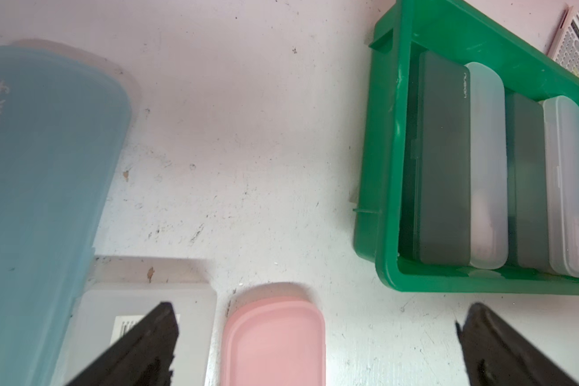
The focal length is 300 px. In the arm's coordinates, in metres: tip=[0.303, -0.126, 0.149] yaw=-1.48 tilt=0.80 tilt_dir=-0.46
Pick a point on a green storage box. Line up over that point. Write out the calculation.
Green storage box: pixel (430, 22)
Spot straight below the gripper: (227, 261)
Offset right in the image ≈ 0.183 m
Offset up in the image ≈ 0.209 m
Image right, in the arm's axes = (cos(yaw), sin(yaw)) = (cos(-1.48), sin(-1.48)) = (0.091, -0.996)
Image up, in the arm's axes = (-sin(yaw), cos(yaw)) = (0.996, 0.091)
Move = offset right * image right + offset up * image up = 0.183 * (0.091, -0.996) + 0.209 * (0.996, 0.091) = (0.225, -0.163) m
Goal = tip + move = (0.303, -0.126) + (0.225, -0.163) = (0.528, -0.289) m
Length of the move = sqrt(0.225^2 + (-0.163)^2) = 0.278 m
Lined up before the move (within 0.02 m)? 0.278 >= 0.02, so no
